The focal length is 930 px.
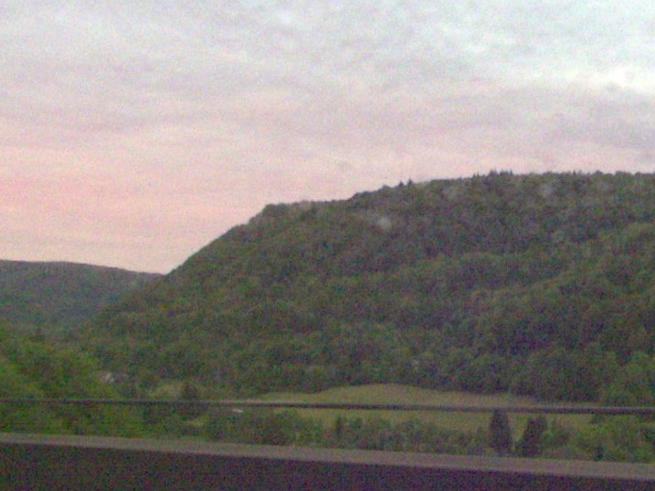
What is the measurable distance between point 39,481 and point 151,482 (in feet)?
5.41

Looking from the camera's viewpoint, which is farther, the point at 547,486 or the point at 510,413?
the point at 510,413

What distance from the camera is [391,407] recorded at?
6.77m

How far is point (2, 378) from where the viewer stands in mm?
45446

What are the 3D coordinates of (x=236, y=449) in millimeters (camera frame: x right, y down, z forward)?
(-761, 1655, 7866)

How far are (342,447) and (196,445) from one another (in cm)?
179

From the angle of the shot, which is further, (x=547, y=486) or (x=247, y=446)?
(x=247, y=446)

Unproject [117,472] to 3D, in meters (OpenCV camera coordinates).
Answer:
(-1.87, 1.97, 8.51)

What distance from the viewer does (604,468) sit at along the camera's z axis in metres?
5.80

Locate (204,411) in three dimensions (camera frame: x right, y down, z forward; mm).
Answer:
(-1030, 1360, 7966)

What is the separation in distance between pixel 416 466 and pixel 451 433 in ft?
1.19

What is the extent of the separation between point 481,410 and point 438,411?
38cm

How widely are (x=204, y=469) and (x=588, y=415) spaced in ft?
11.3

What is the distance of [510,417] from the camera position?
6.25 meters

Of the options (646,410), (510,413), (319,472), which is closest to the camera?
(646,410)

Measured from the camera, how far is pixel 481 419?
20.6 ft

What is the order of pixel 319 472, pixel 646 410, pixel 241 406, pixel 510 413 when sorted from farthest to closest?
1. pixel 241 406
2. pixel 319 472
3. pixel 510 413
4. pixel 646 410

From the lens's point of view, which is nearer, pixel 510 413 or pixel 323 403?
pixel 510 413

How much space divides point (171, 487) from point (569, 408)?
3.76 metres

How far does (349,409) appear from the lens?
7041mm

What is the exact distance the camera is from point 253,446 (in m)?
8.08

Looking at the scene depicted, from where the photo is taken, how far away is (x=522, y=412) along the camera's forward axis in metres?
6.06

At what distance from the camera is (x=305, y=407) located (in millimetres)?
7338
